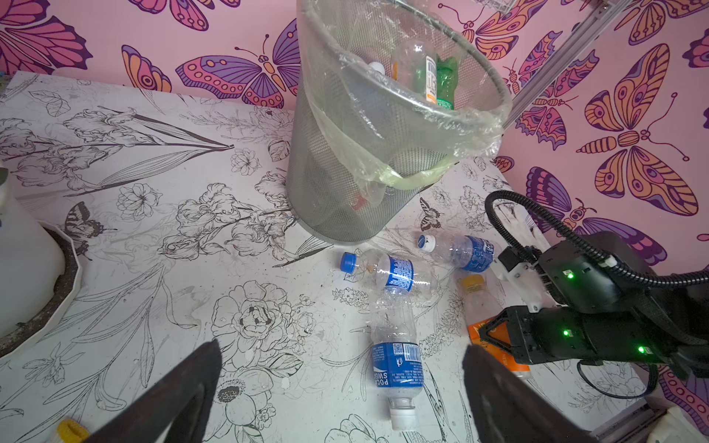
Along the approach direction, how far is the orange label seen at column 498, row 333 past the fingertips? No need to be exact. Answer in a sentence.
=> The axial distance from the jaws to the orange label seen at column 498, row 333 is 21 cm.
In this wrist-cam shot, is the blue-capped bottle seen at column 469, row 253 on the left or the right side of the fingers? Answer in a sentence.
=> Relative to my fingers, the blue-capped bottle seen at column 469, row 253 is on my right.
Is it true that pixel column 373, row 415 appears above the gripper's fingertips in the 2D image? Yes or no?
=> No.
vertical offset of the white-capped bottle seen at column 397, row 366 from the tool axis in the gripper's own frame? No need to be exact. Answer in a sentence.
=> According to the wrist camera, the white-capped bottle seen at column 397, row 366 sits relative to the claw's center line at 22 cm down.
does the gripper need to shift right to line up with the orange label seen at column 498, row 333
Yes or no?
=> yes
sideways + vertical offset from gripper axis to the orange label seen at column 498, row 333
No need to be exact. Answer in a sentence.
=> The sideways and vertical offset from the gripper's axis to the orange label seen at column 498, row 333 is 25 cm right and 24 cm down.
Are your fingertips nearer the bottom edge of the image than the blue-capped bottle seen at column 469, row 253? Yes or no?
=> Yes.
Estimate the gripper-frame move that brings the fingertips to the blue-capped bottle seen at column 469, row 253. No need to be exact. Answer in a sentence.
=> The fingertips will meet the blue-capped bottle seen at column 469, row 253 after a gripper-frame move of 24 cm right, 18 cm down and 33 cm forward.
